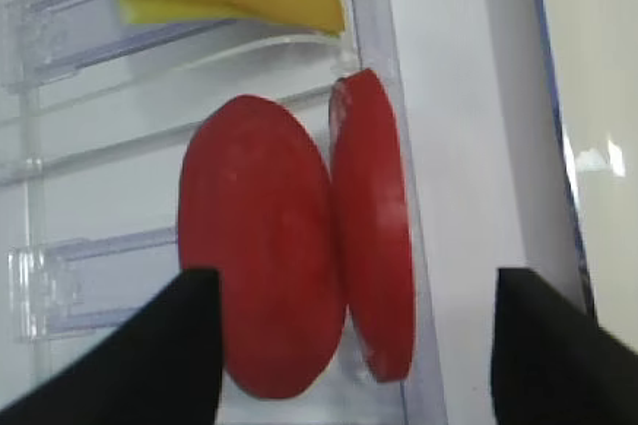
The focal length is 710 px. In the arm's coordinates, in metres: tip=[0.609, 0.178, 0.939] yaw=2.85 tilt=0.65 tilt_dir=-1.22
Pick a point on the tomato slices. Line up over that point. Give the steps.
Tomato slices: at (295, 246)
Spot straight below the gripper: (503, 285)
Gap right in the image: about -0.052 m
Gap up in the image: about 0.013 m
Image right, in the arm's axes = (cos(yaw), sin(yaw)) = (cos(2.85), sin(2.85)) = (-0.958, 0.287)
Image up, in the arm's axes = (-sin(yaw), cos(yaw)) = (-0.287, -0.958)
Move = gap right * image right + gap up * image up = -0.052 * (-0.958, 0.287) + 0.013 * (-0.287, -0.958) = (0.046, -0.027) m
Goal = tip + move = (0.609, 0.178) + (0.046, -0.027) = (0.655, 0.151) m
Length of the move = sqrt(0.046^2 + (-0.027)^2) = 0.053 m
Lined up before moving (within 0.02 m)? 0.053 >= 0.02, so no
